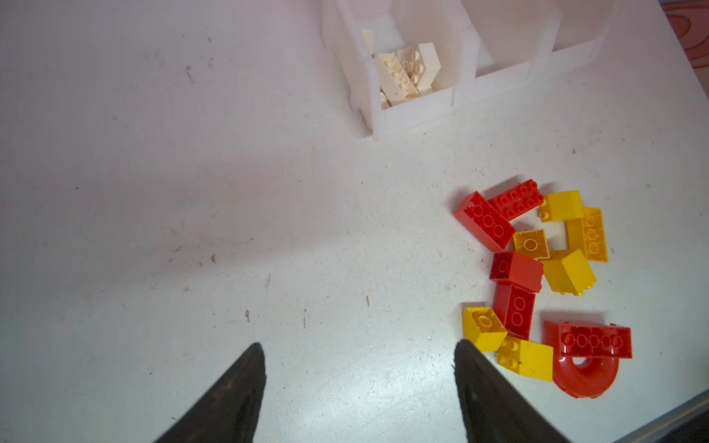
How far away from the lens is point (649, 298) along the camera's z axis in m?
0.329

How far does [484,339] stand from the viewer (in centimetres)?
25.6

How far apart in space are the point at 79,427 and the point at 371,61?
0.397 m

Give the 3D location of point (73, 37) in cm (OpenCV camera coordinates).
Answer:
(-31.4, -18.6, 27.4)

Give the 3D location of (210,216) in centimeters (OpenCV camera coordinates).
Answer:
(-15.4, -0.1, 26.1)

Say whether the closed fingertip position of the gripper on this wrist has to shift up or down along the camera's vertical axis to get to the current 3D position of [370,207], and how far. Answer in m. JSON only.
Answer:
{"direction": "up", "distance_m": 0.062}

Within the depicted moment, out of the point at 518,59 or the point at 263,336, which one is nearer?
the point at 263,336

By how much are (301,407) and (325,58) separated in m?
0.373

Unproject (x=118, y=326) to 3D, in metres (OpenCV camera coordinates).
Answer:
(-0.221, 0.094, 0.230)

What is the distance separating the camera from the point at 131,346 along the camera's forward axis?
228mm

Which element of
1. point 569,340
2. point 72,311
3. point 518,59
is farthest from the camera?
point 518,59

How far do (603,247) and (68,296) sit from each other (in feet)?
1.891

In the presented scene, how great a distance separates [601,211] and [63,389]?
626mm

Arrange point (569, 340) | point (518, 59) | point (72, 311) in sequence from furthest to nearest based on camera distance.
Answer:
point (518, 59) > point (569, 340) > point (72, 311)

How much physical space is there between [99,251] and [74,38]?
0.227 m

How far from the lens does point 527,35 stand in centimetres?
31.1

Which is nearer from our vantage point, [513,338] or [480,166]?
[513,338]

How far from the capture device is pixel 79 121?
0.258m

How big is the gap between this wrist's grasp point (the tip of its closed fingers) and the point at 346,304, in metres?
0.176

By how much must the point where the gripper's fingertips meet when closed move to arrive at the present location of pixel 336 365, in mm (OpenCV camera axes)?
(-20, 90, 159)

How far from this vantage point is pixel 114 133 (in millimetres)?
262

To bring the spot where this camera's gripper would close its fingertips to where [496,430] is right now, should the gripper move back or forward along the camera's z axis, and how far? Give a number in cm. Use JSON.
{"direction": "back", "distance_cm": 2.3}

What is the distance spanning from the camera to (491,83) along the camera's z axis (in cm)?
30.4

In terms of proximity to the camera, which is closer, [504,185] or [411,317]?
[411,317]

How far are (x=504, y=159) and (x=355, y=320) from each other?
0.907 feet

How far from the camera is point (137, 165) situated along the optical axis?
259 mm

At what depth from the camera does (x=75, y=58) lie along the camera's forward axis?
270 mm
